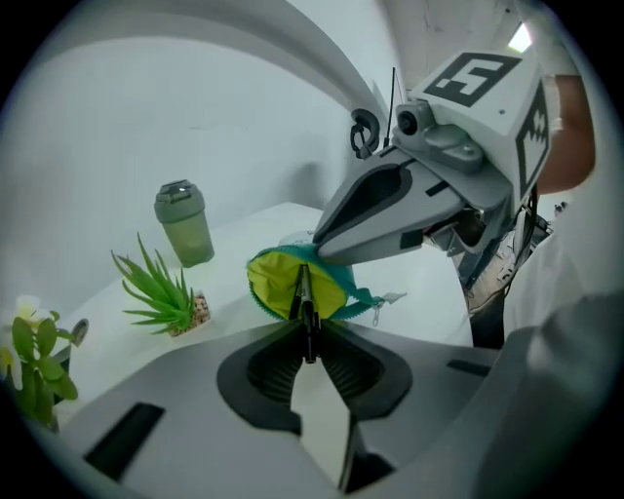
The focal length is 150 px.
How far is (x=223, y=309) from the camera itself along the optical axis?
17.8 cm

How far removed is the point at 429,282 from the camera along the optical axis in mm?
236

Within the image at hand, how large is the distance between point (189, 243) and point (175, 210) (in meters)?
0.066

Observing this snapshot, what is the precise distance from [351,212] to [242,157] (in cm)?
49.7

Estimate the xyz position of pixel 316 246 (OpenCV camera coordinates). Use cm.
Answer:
(0.4, -0.1, 11.6)

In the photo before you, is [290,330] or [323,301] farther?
[323,301]

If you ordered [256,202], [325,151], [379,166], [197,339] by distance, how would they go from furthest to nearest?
[325,151], [256,202], [197,339], [379,166]

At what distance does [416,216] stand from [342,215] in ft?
0.190

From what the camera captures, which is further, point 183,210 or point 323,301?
point 183,210

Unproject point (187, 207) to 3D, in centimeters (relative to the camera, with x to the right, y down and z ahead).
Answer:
(-19.1, -6.3, 18.5)

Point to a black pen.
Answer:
(304,297)

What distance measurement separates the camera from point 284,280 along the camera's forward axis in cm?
12.9

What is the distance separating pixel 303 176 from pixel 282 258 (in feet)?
2.392

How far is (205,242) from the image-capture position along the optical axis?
243mm

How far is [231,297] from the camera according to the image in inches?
7.72

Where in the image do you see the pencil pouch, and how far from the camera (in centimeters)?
[270, 284], 13.0 centimeters

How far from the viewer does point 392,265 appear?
27.7 centimetres

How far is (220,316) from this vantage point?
16.9 cm

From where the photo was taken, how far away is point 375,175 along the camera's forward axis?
108 millimetres
